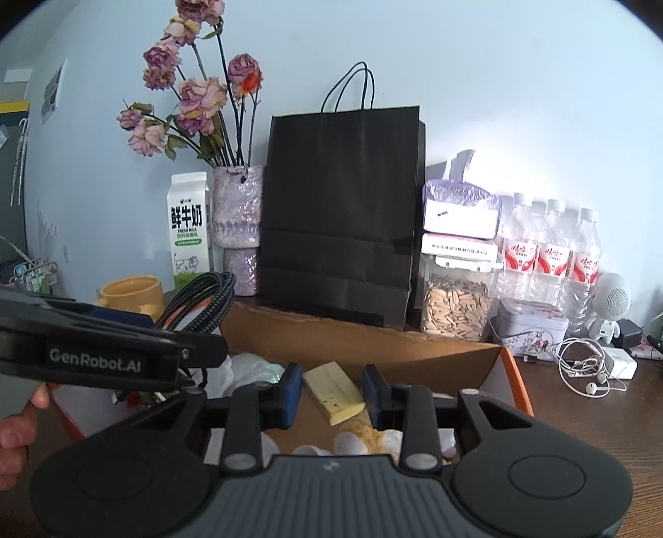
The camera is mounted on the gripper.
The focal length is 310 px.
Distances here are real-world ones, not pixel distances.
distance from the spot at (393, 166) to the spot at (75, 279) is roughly 153.8 cm
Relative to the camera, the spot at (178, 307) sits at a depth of 21.6 cm.
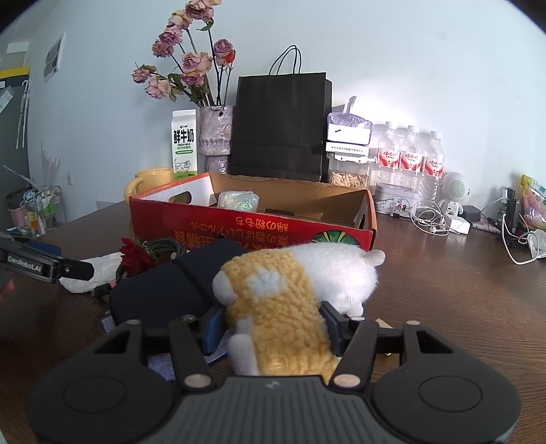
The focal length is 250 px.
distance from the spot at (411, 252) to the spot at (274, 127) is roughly 45.7 cm
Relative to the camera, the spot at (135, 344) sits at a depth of 6.9 cm.
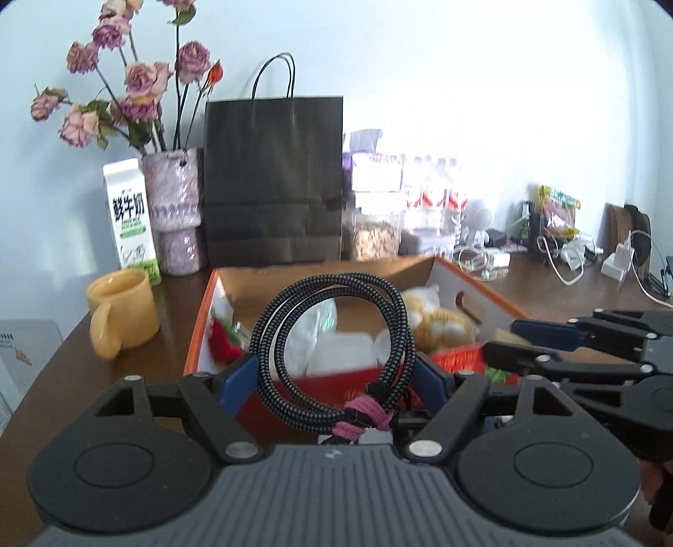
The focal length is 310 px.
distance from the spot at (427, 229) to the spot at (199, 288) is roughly 48.5 cm
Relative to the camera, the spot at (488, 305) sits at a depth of 35.3 cm.
